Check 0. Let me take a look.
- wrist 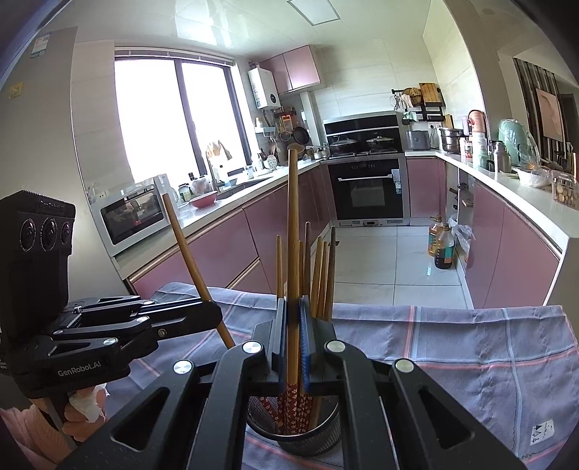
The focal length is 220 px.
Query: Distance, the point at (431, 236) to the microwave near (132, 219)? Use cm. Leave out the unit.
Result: 192
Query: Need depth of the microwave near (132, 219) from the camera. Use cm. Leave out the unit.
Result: 76
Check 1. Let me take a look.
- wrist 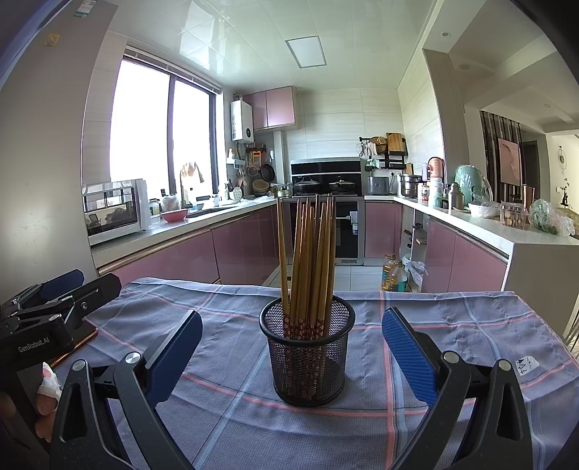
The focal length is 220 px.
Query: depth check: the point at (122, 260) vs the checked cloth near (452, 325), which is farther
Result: point at (122, 260)
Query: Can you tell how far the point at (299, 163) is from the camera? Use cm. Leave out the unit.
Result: 266
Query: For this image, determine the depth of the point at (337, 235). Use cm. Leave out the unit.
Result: 237
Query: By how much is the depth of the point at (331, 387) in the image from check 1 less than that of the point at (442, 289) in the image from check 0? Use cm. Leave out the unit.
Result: 103
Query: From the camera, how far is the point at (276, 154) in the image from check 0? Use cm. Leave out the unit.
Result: 232
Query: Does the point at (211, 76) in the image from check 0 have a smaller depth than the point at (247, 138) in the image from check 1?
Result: yes
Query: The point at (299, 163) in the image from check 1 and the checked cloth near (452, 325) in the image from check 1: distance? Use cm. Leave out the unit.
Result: 269
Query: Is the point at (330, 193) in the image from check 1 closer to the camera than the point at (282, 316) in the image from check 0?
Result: no
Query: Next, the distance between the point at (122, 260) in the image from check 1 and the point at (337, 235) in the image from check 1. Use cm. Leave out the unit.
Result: 208
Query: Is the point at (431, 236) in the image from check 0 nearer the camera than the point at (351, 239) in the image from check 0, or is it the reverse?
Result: point at (431, 236) in the image from check 0
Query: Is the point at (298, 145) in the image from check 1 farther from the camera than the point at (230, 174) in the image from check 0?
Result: yes
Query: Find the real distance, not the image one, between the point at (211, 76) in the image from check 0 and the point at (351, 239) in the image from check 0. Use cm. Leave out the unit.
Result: 223
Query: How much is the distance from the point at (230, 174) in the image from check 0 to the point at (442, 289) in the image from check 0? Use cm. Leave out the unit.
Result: 190
